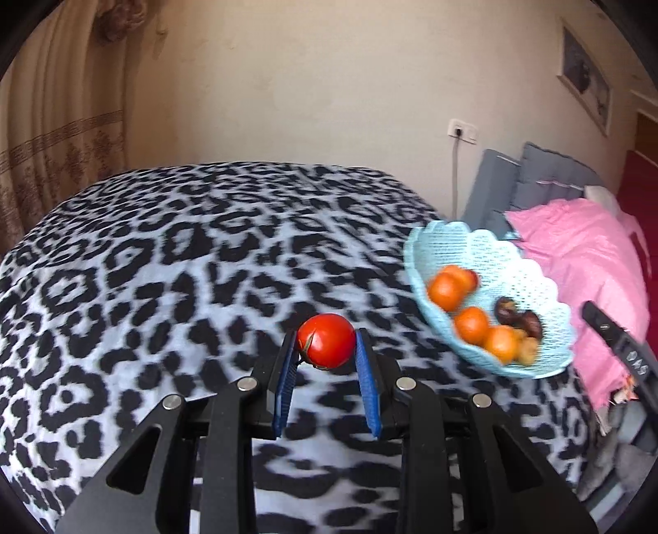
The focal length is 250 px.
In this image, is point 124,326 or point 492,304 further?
point 492,304

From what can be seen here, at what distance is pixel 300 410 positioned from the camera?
0.15 meters

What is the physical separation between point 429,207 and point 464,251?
198mm

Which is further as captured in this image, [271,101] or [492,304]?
[271,101]

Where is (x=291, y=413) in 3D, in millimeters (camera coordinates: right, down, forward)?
(-22, 92, 146)

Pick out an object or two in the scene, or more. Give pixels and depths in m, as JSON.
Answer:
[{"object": "red tomato", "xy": [327, 340], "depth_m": 0.109}, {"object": "light blue lattice basket", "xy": [461, 246], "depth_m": 0.289}, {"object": "leopard-print cloth", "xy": [165, 262], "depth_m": 0.225}]

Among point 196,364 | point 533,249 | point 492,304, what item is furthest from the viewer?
point 533,249

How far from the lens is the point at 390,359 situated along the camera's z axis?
0.10m

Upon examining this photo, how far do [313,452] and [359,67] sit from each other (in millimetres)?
1114

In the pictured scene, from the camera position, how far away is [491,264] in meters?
0.28

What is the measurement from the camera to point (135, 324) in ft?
0.55

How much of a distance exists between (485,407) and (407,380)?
0.03 meters

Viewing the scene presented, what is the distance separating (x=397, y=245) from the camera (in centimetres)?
31.9

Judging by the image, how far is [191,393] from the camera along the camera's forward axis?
0.14 metres

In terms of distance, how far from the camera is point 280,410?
72mm

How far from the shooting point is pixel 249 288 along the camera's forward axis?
22.5cm

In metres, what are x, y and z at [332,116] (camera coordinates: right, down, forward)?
(0.027, -0.615, 0.869)

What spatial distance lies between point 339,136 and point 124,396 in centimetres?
104.7
